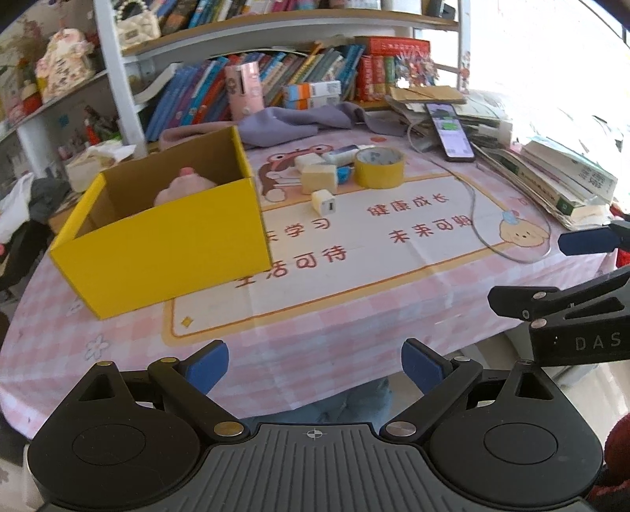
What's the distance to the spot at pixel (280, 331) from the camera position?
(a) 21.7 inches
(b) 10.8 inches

(b)

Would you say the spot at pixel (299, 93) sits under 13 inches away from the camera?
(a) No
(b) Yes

(a)

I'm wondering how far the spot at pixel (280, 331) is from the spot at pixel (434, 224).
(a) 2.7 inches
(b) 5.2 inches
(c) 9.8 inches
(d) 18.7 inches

(c)

